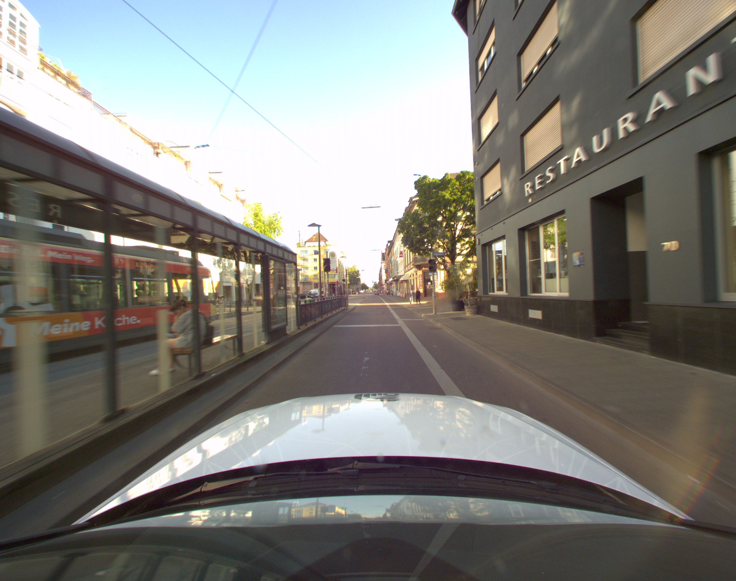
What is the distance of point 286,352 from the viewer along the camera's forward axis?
21.1 ft

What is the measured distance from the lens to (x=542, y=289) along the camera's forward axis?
887 cm

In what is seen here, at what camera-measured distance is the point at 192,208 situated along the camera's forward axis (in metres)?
4.12

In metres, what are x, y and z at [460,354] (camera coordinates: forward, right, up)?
(6.28, 1.99, -1.47)

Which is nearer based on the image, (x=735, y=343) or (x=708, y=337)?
(x=735, y=343)

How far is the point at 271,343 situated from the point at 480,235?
10474mm

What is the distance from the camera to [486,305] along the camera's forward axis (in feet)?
42.0

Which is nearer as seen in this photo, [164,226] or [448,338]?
[164,226]

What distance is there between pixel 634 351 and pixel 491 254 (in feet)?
27.1

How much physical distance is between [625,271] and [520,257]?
339cm

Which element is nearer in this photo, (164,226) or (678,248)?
(164,226)

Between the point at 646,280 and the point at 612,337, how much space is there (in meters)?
1.52

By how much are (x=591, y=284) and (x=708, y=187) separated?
8.44 ft

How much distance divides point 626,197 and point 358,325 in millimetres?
9340

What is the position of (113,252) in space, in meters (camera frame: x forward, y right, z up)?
(2.82, -2.66, 0.36)

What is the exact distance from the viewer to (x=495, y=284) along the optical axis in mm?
12202

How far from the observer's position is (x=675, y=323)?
15.4ft

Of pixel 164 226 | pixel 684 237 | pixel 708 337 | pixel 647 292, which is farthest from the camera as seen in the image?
pixel 647 292

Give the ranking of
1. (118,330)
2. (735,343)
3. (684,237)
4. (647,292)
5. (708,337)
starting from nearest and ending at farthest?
(118,330)
(735,343)
(708,337)
(684,237)
(647,292)

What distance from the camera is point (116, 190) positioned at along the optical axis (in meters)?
2.90

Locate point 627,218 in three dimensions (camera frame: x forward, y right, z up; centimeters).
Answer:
(655, 604, 165)

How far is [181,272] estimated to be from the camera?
37.1ft

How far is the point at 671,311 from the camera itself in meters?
4.73
